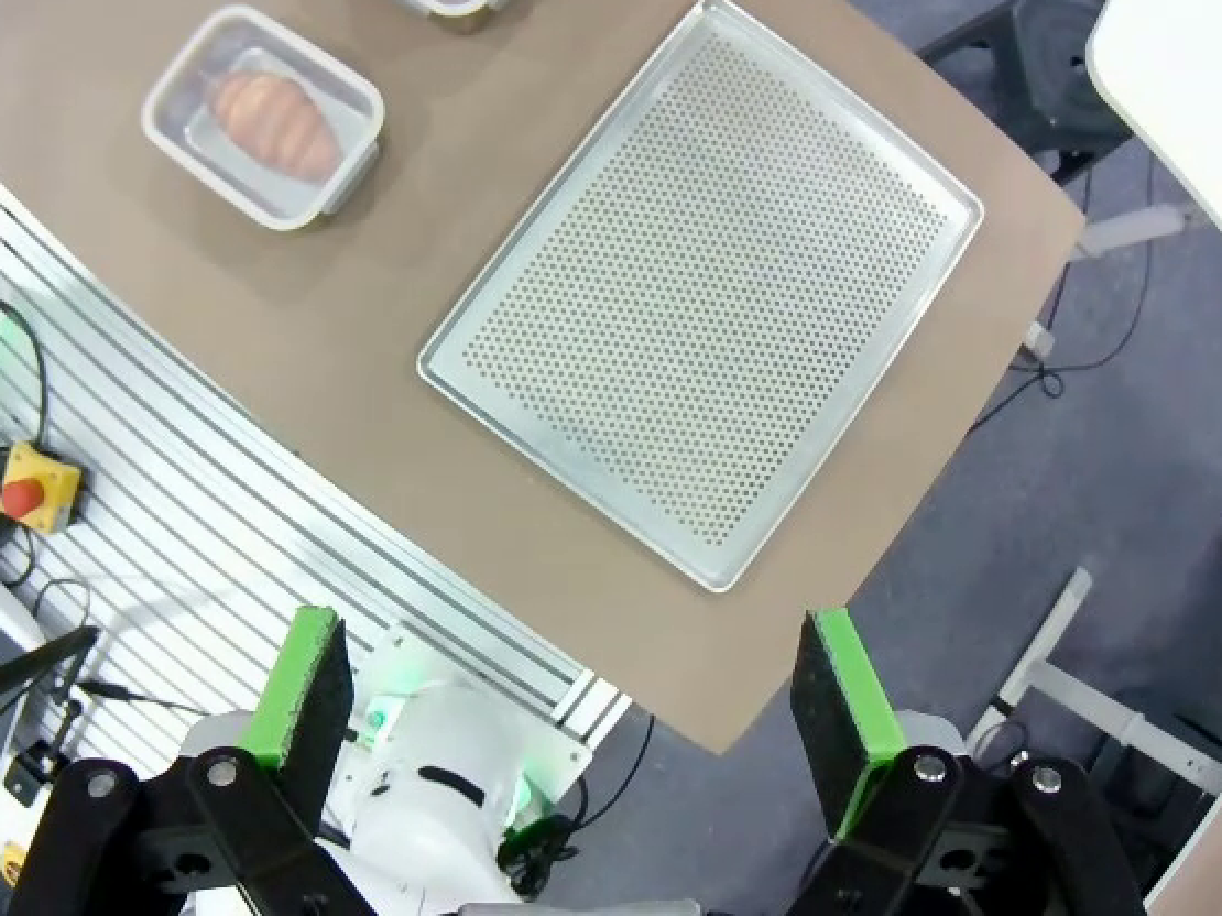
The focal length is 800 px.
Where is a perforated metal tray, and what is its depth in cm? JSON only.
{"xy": [696, 304], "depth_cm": 62.5}
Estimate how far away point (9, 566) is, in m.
0.76
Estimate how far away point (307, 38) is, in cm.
61.8
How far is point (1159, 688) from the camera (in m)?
1.50
